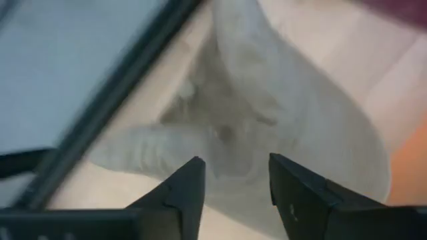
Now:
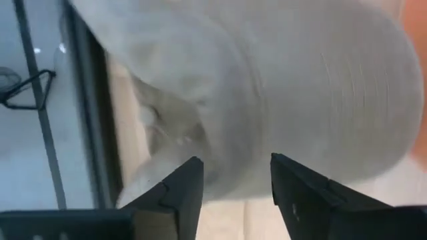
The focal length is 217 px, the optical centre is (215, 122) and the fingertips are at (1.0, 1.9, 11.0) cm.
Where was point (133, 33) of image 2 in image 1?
[250, 40]
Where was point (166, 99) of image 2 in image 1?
[216, 87]
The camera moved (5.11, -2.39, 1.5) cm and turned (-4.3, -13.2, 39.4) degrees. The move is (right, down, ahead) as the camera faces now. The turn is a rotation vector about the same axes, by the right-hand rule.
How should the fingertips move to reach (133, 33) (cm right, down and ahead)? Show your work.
Same point in image 1: (250, 40)
Lens distortion: small
With the camera's turn undone = (250, 40) rotated by (4.3, 13.2, -39.4) degrees = (230, -2)
Disparity in x = 230 − 133 = 97 px
Pixels from centre = 230 − 215 = 15 px
Depth = (focal length × move right − pixels from centre × move ahead) / disparity = (217 × 5.11 − 15 × 1.5) / 97 = (1108.87 − 22.5) / 97 = 1086.37 / 97 = 11.2 cm
Right of the camera = (x − centre x) × depth / focal length = (133 − 215) × 11.2 / 217 = -4.2 cm
Down from the camera = (y − centre y) × depth / focal length = (33 − 122) × 11.2 / 217 = -4.6 cm
From the fingertips = (right, down, depth) − fingertips = (-4.2, -4.6, 11.2) − (1.0, 1.9, 11.0) = (-5.2, -6.5, 0.2) cm
Would the fingertips close on that exact spot? no
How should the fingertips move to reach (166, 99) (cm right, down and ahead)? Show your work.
Same point in image 1: (216, 87)
Lens distortion: small
With the camera's turn undone = (216, 87) rotated by (4.3, 13.2, -39.4) degrees = (234, 61)
Disparity in x = 234 − 166 = 68 px
Pixels from centre = 234 − 215 = 19 px
Depth = (focal length × move right − pixels from centre × move ahead) / disparity = (217 × 5.11 − 19 × 1.5) / 68 = (1108.87 − 28.5) / 68 = 1080.37 / 68 = 15.9 cm
Right of the camera = (x − centre x) × depth / focal length = (166 − 215) × 15.9 / 217 = -3.6 cm
Down from the camera = (y − centre y) × depth / focal length = (99 − 122) × 15.9 / 217 = -1.7 cm
From the fingertips = (right, down, depth) − fingertips = (-3.6, -1.7, 15.9) − (1.0, 1.9, 11.0) = (-4.6, -3.6, 4.9) cm
Would the fingertips close on that exact spot? no
